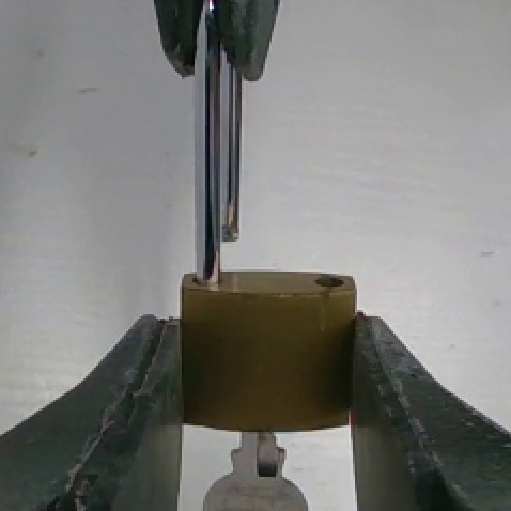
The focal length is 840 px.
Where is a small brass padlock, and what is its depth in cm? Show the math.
Pixel: (261, 334)
Edges: (268, 272), (268, 430)
Apparent size = 430 - 272 = 158 px
Actual size ~ 2.7 cm
Depth = focal length * actual size / apparent size = 840 * 2.7 / 158 = 14.4 cm
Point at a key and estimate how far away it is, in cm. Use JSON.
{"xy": [257, 490], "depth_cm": 15.4}
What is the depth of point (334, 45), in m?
0.311
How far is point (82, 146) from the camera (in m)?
0.275
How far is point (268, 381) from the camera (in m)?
0.140
